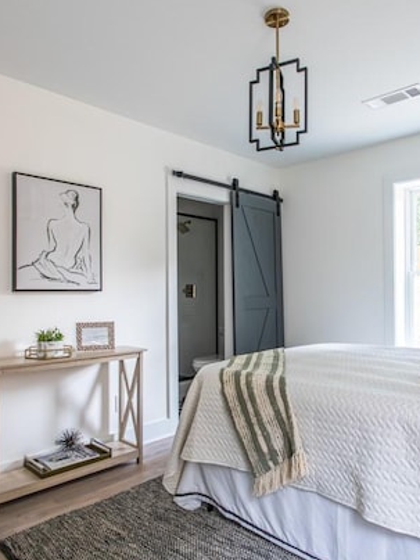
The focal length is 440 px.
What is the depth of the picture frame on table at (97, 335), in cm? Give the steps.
Edges: (75, 335), (114, 335)
Physical size ≈ 27.3 cm
Size in pixels = 114 - 75 = 39 px
Distance = focal length * physical size / size in pixels = 440 * 27.3 / 39 = 308.0 cm
